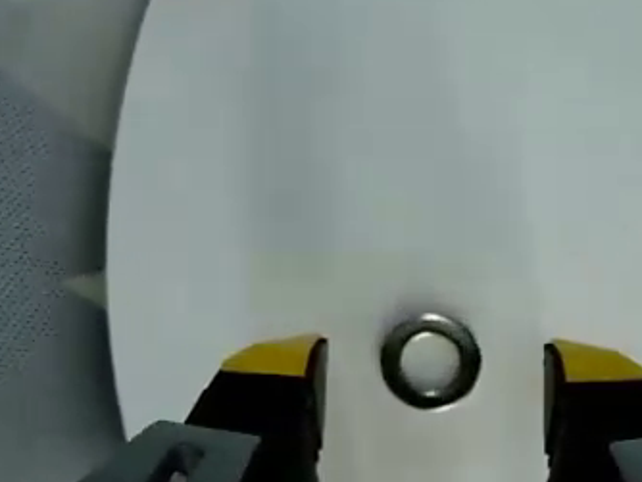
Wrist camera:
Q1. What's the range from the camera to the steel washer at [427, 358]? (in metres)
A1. 0.134 m.

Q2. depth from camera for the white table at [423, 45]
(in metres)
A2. 0.156 m.

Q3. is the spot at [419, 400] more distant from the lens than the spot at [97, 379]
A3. No.

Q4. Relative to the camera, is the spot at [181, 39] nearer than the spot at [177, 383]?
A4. No.

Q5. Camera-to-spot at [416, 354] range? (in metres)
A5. 0.135 m.

